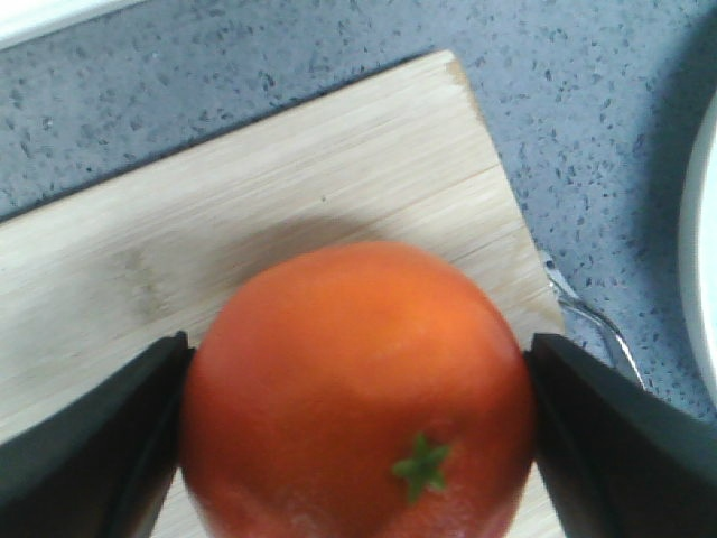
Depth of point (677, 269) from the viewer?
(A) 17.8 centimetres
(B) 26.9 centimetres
(A) 17.8 centimetres
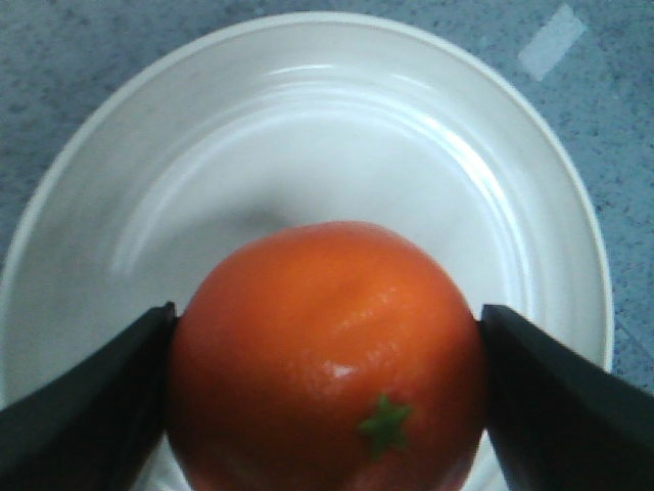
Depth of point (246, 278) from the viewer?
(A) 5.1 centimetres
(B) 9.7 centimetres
(B) 9.7 centimetres
